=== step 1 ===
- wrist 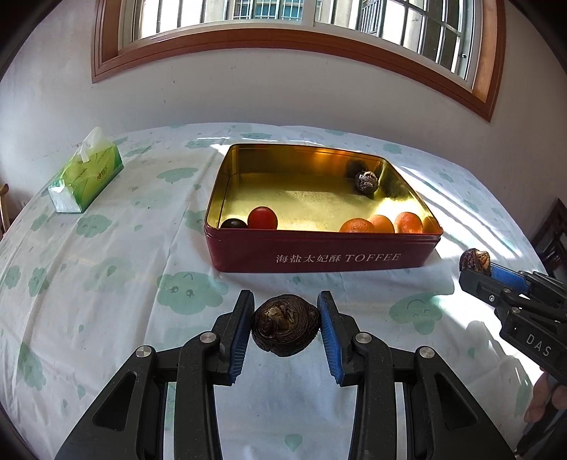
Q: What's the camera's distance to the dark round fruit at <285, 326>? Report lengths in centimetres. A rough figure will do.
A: The dark round fruit at <285, 326> sits about 10 centimeters away.
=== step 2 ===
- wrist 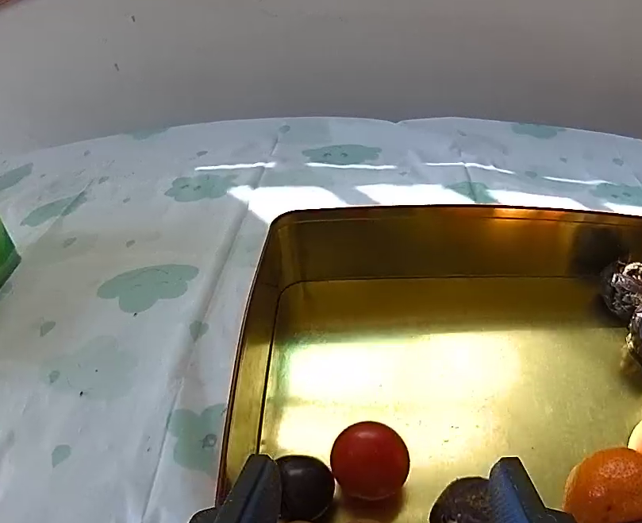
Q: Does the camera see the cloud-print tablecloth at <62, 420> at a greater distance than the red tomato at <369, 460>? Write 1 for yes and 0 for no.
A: 1
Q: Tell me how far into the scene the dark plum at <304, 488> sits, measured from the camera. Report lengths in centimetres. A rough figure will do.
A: 16 centimeters from the camera.
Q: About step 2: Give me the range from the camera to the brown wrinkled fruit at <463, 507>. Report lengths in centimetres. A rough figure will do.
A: It's roughly 15 centimeters from the lens.
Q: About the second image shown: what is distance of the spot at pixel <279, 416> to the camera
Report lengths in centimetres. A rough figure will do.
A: 21 centimeters from the camera.
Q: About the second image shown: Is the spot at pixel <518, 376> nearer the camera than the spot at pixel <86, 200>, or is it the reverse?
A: The spot at pixel <518, 376> is nearer the lens.
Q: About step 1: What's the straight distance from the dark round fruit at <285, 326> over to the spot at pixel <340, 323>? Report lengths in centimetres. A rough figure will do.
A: Best guess: 3 centimeters.
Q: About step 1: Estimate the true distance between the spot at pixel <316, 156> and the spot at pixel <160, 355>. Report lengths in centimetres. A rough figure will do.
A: Somewhere around 30 centimeters.
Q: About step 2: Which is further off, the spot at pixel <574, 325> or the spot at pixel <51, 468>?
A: The spot at pixel <574, 325> is further away.
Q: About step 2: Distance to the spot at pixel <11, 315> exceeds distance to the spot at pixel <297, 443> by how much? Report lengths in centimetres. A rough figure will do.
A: Around 9 centimeters deeper.
